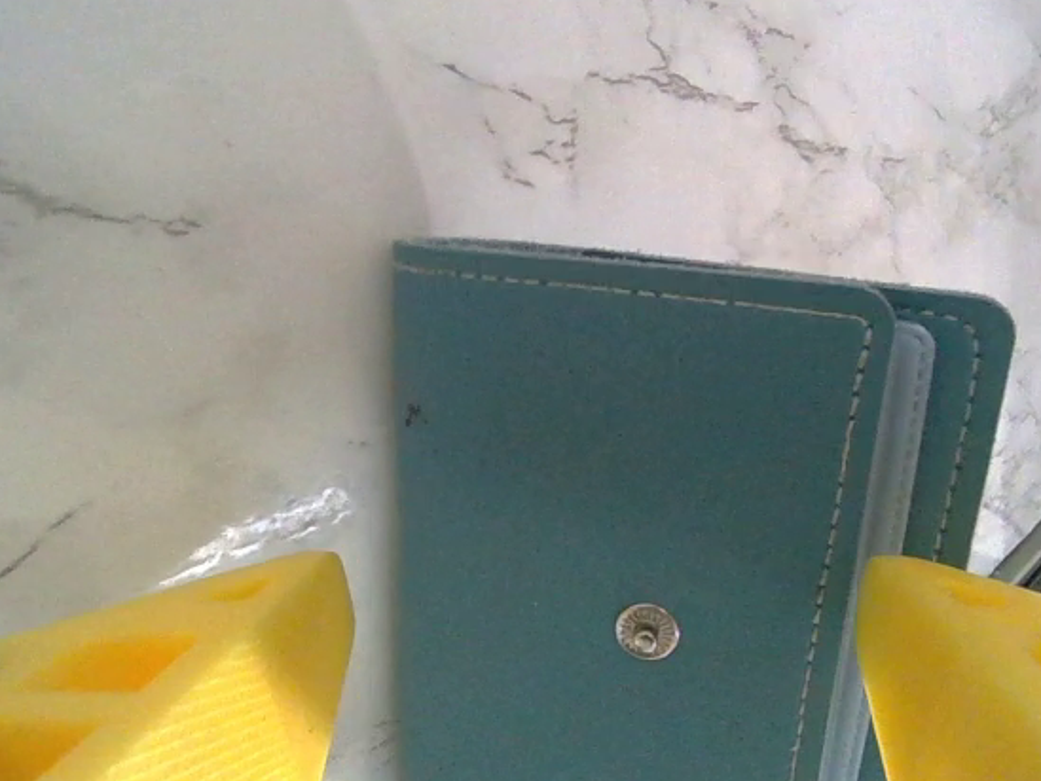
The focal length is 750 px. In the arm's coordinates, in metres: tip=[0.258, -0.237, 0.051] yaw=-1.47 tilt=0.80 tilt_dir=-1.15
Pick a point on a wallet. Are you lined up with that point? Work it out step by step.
Wallet: at (638, 518)
Spot straight below the gripper: (541, 555)
Error right in the image ≈ 0.008 m
Error up in the image ≈ 0.007 m
Image right, in the arm's axes = (cos(yaw), sin(yaw)) = (cos(-1.47), sin(-1.47)) = (0.101, -0.995)
Image up, in the arm's axes = (-sin(yaw), cos(yaw)) = (0.995, 0.101)
Move = error right × image right + error up × image up = 0.008 × (0.101, -0.995) + 0.007 × (0.995, 0.101) = (0.008, -0.007) m
Goal = tip + move = (0.258, -0.237) + (0.008, -0.007) = (0.266, -0.244) m
Length of the move = √(0.008² + (-0.007)²) = 0.011 m
Lined up (within 0.02 m)? 0.011 < 0.02, so yes
